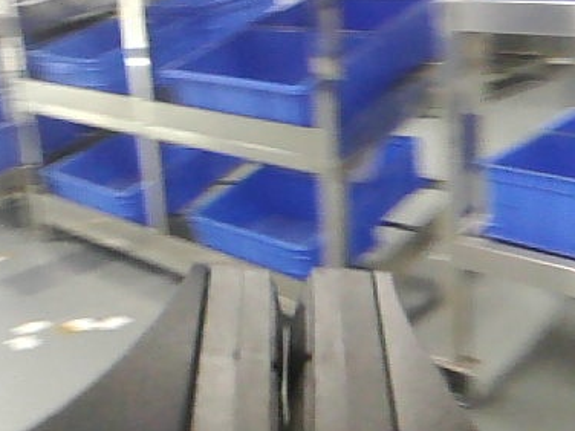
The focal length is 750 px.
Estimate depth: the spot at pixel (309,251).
1.78 m
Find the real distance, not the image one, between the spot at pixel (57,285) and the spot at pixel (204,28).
0.88 m
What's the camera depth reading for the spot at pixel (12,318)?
2.08 m
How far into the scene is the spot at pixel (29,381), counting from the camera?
1.81 m
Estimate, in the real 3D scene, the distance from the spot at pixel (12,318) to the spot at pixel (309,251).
0.88 m
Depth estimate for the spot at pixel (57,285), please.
2.23 m
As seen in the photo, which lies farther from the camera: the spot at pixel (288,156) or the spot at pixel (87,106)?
the spot at pixel (87,106)
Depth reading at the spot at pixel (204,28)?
2.25 m
